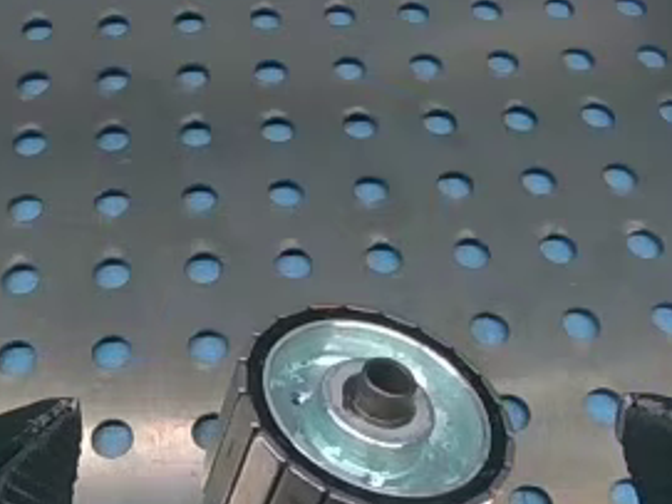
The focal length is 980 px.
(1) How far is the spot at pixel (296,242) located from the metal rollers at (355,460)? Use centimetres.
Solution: 8.2 cm.
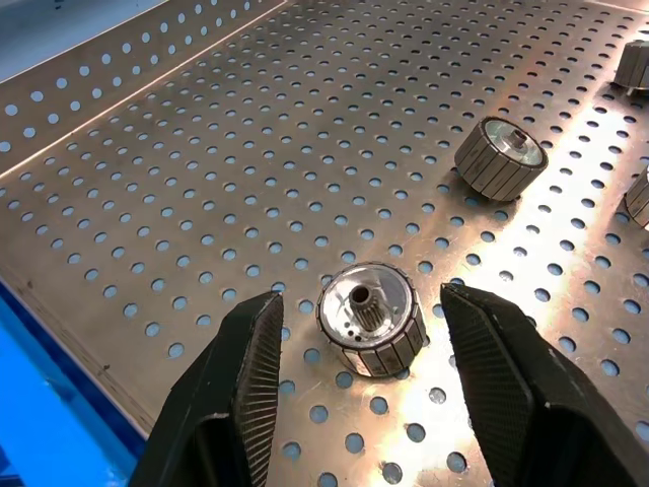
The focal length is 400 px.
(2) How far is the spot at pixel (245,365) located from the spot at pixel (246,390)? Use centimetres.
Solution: 0.4 cm.
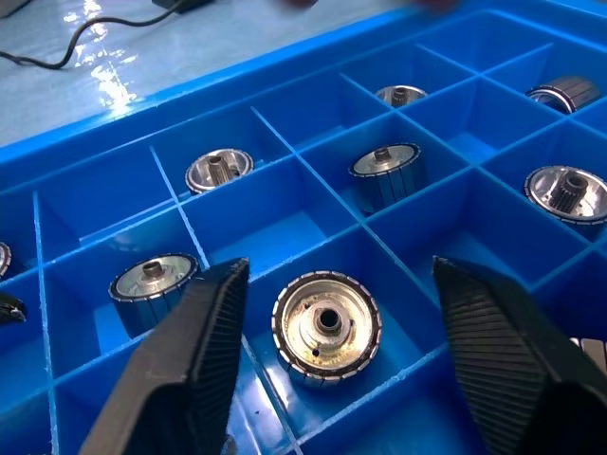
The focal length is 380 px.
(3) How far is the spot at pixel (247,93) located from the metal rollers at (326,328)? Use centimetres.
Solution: 12.1 cm.
